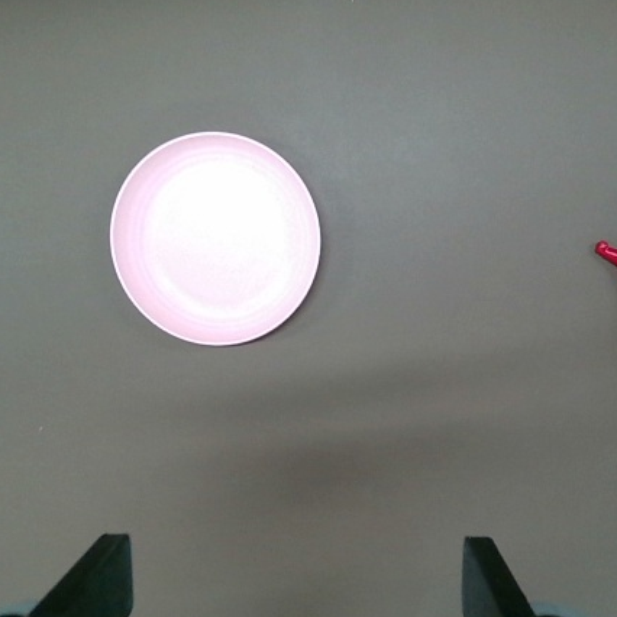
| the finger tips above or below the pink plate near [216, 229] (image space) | Below. |
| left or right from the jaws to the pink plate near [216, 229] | Left. |
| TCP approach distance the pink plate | 39.0 cm. |
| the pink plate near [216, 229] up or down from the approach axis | Up. |
